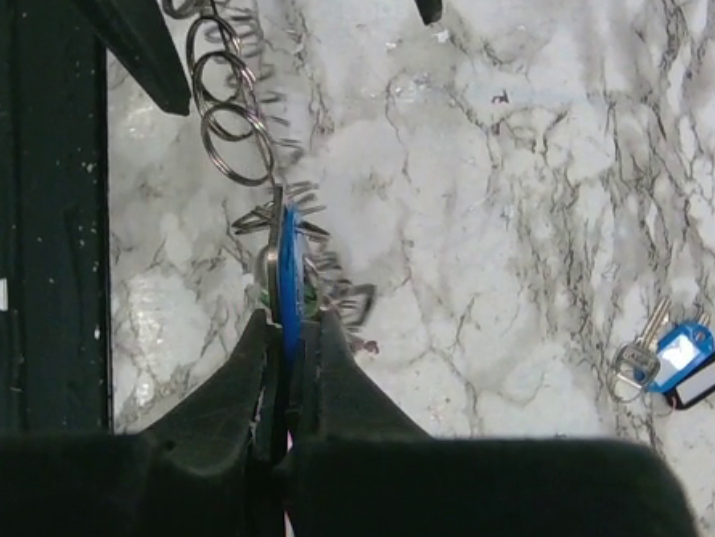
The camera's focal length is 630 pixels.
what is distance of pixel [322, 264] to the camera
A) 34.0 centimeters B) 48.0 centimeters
A) 34.0 centimeters
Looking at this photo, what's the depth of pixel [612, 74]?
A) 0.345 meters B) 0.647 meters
A) 0.345 meters
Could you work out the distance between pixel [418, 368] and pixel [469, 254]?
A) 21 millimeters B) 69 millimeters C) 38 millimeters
B) 69 millimeters
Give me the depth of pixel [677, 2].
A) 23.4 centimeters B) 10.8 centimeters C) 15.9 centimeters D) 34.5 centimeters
D) 34.5 centimeters
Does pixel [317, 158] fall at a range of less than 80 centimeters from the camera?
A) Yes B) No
A) Yes
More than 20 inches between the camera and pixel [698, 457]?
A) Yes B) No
B) No
